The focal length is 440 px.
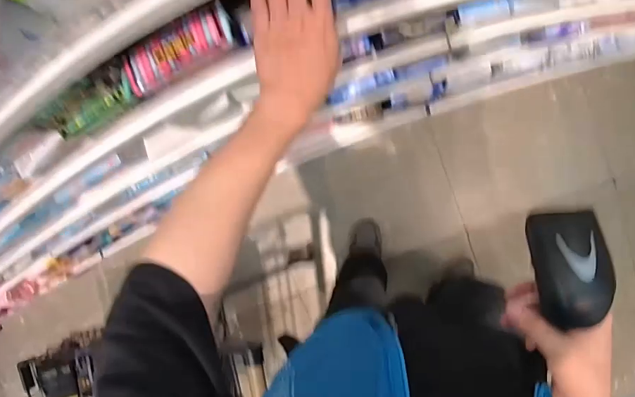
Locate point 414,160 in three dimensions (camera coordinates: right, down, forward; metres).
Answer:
(0.315, -0.127, 1.409)

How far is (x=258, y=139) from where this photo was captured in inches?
14.67

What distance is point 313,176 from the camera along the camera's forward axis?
4.711 feet

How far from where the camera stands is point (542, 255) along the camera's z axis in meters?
0.295

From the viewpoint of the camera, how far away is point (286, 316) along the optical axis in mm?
1497

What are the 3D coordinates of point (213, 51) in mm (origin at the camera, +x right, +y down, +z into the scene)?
(-118, -165, 456)

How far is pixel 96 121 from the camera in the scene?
0.496 m

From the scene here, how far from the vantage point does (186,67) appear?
0.467m

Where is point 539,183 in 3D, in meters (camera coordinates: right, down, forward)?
(0.757, -0.070, 1.363)

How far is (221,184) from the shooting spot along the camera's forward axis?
13.90 inches

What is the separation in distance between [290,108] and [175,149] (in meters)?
0.608

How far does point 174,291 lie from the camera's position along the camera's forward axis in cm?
30.8

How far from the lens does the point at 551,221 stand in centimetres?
30.2
